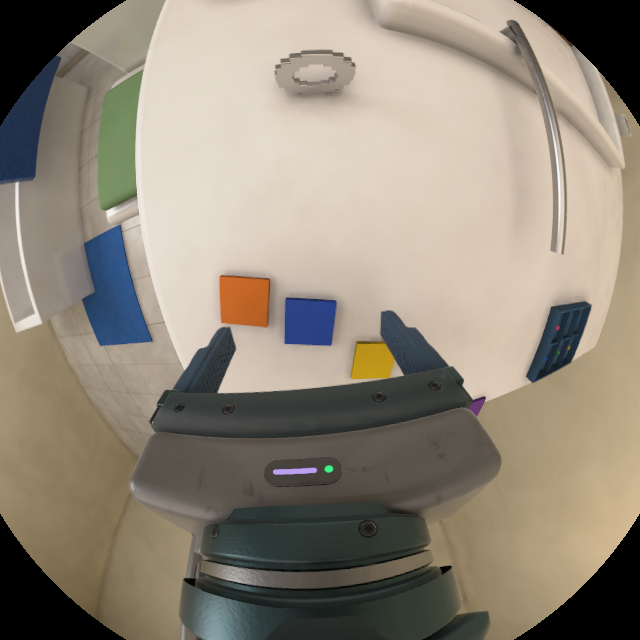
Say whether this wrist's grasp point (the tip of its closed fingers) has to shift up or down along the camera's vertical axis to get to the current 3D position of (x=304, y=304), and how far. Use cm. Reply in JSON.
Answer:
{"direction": "up", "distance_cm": 2.1}

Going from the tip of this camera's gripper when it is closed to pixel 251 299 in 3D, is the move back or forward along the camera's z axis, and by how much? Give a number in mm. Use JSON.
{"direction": "forward", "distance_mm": 21}

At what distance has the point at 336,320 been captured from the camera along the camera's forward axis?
205 mm

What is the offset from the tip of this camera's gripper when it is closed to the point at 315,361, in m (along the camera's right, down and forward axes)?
(0.006, 0.034, 0.060)

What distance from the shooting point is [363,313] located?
0.20 metres

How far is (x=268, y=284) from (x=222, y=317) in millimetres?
53

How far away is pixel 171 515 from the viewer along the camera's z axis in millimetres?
35

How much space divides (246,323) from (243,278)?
4.1 centimetres

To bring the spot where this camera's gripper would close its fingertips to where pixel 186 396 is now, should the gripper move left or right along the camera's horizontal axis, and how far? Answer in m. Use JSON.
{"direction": "left", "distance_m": 0.041}

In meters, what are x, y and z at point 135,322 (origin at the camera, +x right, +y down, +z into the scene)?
(-1.184, 0.016, 1.109)

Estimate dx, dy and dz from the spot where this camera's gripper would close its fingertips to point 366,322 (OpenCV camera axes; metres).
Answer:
(0.054, -0.006, 0.044)

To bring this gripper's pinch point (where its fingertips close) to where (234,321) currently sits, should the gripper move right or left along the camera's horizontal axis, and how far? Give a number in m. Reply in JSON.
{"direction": "left", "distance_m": 0.066}

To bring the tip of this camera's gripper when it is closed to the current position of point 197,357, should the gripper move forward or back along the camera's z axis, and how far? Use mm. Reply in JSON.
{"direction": "back", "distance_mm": 43}

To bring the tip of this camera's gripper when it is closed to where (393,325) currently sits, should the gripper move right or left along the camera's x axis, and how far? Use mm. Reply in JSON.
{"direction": "right", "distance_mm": 57}

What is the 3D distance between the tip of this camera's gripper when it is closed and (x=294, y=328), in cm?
3.8

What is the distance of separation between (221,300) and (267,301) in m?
0.04

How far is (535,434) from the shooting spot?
25.15 inches

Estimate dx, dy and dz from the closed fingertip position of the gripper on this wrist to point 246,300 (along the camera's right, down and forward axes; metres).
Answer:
(-0.052, -0.024, 0.021)

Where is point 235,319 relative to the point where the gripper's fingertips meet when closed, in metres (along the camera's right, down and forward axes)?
(-0.065, -0.008, 0.028)

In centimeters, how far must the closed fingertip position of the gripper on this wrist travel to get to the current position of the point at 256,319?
5.5
